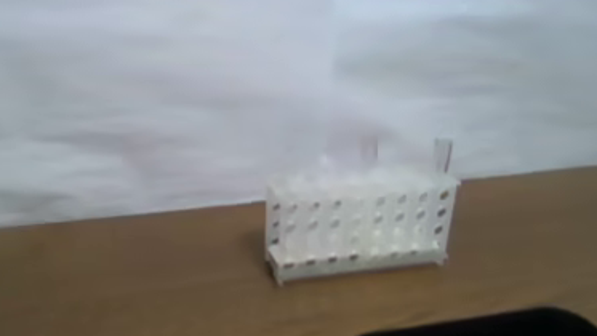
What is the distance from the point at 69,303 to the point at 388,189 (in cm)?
31.7

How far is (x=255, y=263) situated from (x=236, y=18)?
27.4 cm

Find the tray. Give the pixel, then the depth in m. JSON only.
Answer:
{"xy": [466, 333], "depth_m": 0.395}

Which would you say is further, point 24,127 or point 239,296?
point 24,127

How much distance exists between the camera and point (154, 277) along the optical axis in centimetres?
49.8

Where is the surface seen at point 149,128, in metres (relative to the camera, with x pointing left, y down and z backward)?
(0.176, -0.047, -0.596)

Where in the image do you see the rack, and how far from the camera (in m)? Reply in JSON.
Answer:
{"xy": [360, 226], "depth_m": 0.507}

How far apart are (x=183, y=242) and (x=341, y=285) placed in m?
0.18

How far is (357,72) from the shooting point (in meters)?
0.66

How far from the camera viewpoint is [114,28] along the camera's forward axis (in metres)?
0.54

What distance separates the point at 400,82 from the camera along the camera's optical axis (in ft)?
2.25

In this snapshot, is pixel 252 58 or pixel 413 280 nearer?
pixel 413 280

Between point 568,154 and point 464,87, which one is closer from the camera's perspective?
point 464,87

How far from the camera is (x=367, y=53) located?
656 mm

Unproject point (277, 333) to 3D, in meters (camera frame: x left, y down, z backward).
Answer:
(0.018, 0.139, -0.434)

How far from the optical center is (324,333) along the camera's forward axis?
439mm

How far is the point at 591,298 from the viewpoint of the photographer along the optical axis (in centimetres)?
51.5

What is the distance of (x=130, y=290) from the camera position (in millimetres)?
475

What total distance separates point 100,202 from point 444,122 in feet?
1.51
